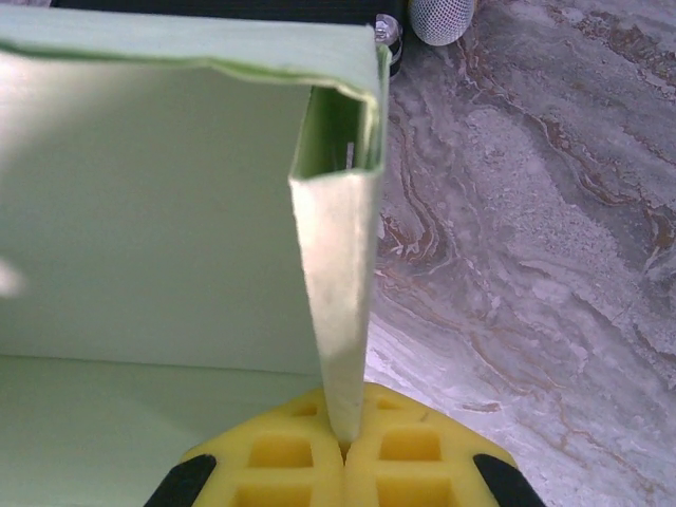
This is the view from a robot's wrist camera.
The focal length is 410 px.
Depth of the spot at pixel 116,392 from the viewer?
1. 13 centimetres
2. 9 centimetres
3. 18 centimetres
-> 1
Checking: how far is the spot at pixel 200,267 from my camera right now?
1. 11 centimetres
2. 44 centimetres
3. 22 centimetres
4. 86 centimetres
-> 1
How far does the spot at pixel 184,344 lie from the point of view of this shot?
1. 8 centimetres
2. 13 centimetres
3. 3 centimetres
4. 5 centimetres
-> 2
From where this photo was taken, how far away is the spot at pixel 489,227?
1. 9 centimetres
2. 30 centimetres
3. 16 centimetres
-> 2
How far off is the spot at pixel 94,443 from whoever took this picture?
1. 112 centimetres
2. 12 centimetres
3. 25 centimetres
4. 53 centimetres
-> 2
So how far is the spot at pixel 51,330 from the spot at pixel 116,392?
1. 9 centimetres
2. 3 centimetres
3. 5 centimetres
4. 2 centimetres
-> 2
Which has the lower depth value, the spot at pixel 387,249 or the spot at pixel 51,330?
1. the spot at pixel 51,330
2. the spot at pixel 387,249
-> 1
